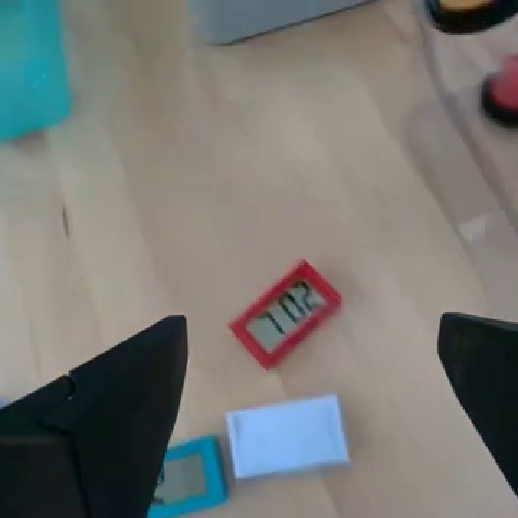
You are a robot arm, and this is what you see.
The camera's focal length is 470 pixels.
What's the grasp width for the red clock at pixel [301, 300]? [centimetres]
3.4 centimetres
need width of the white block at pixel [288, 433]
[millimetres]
35 millimetres
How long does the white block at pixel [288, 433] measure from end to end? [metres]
0.061 metres
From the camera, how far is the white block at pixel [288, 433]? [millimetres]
252 millimetres
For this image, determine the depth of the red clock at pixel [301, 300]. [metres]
0.282 metres
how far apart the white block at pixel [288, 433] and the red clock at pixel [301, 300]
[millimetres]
76 millimetres
